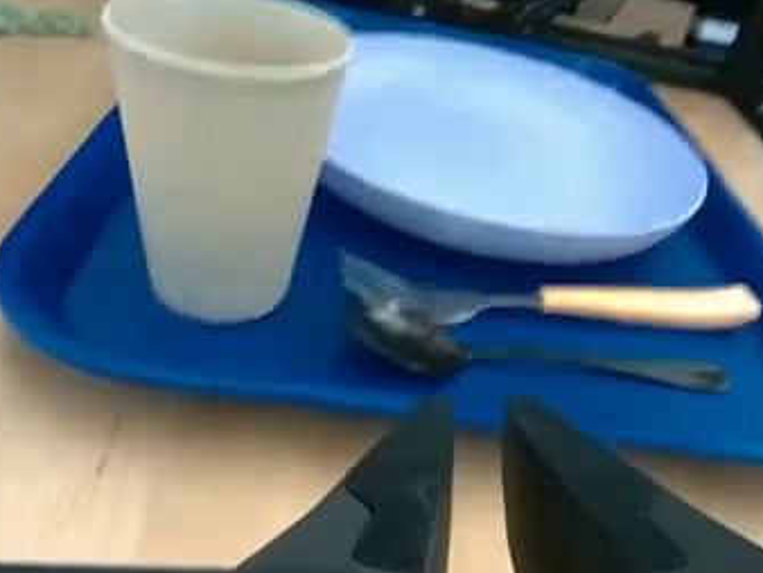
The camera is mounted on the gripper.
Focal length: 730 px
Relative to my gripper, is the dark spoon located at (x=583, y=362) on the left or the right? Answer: right
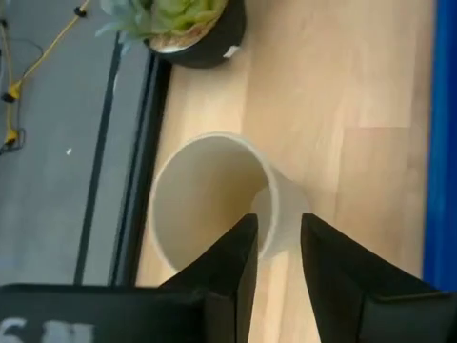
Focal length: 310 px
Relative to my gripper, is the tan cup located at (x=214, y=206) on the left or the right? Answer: left
